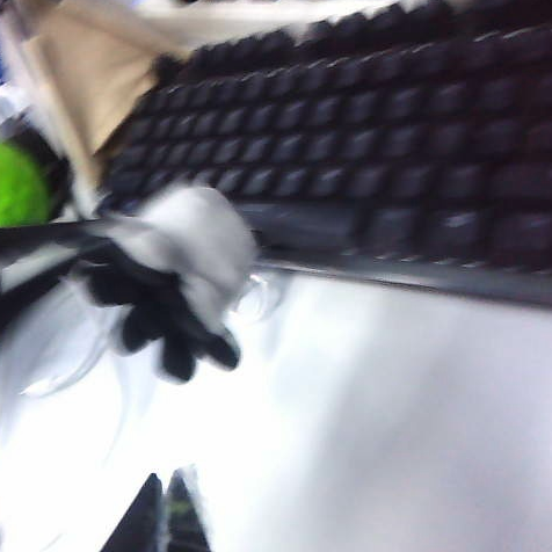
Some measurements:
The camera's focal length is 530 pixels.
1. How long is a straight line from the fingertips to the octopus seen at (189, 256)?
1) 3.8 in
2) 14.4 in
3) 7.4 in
1) 3.8 in
